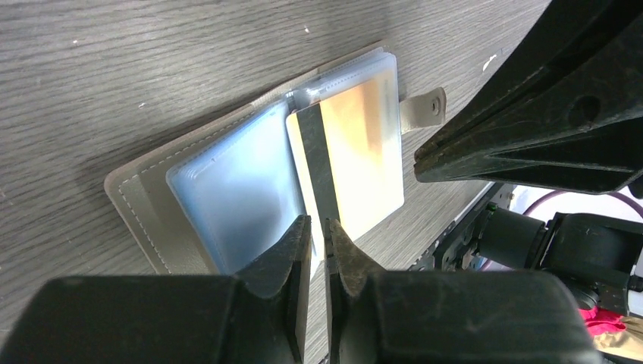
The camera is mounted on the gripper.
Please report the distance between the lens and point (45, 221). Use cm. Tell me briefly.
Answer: Looks like 9.7 centimetres.
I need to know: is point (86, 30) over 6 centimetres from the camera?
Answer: yes
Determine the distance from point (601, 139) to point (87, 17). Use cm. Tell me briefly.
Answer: Close to 17.3 centimetres.
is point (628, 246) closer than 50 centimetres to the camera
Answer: yes
